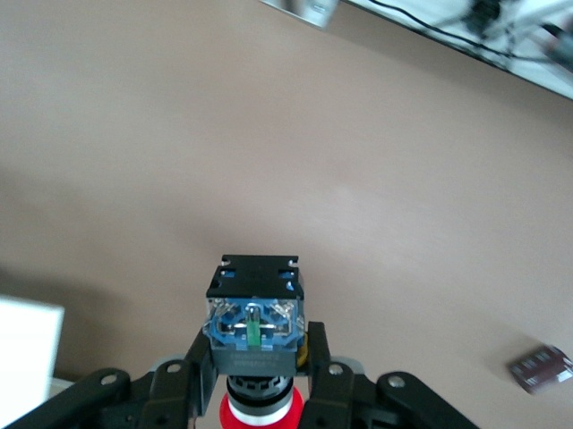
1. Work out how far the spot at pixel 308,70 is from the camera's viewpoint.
0.413 m.
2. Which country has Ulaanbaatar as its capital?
Ulaanbaatar is the capital of Mongolia.
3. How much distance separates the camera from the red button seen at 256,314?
0.129 m.
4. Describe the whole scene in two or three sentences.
A black gripper at the bottom of the view holds a switch part with a red end and a translucent blue section. Beneath it is a mostly bare beige surface, with a small dark brown item on the right and a bright white shape at the lower left. Black cables and other items can be seen past the surface's edge at the upper right.
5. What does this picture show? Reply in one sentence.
A black gripper holds a red push button with a black and translucent blue switch body above a plain beige surface.
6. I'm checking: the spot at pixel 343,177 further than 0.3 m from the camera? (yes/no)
Yes.
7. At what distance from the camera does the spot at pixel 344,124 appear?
0.408 m.
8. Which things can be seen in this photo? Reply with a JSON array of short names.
["black gripper fingers", "red push button with a black and clear blue switch body", "small dark brown object", "bright white object", "black cable", "beige surface"]
